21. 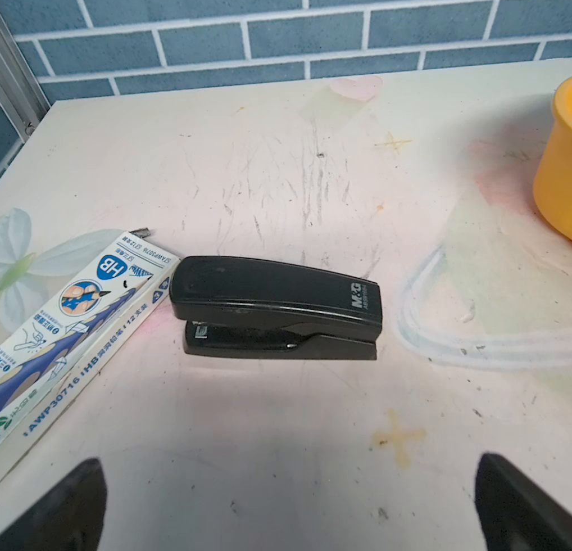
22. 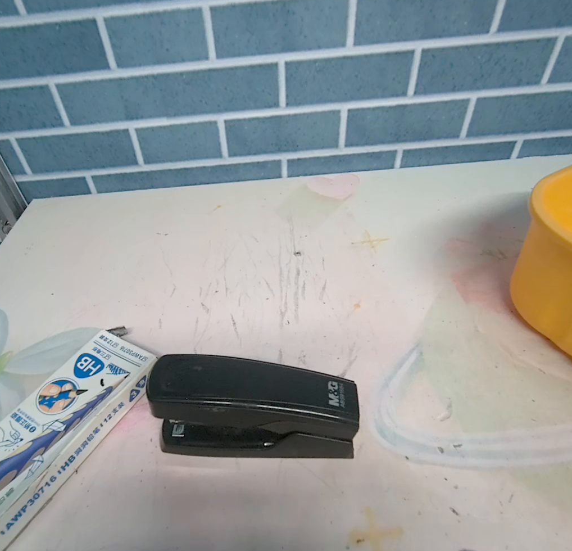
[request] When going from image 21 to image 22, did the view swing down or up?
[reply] Up.
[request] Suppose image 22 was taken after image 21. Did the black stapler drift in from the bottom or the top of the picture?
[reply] The top.
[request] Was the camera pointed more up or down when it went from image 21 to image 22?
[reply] Up.
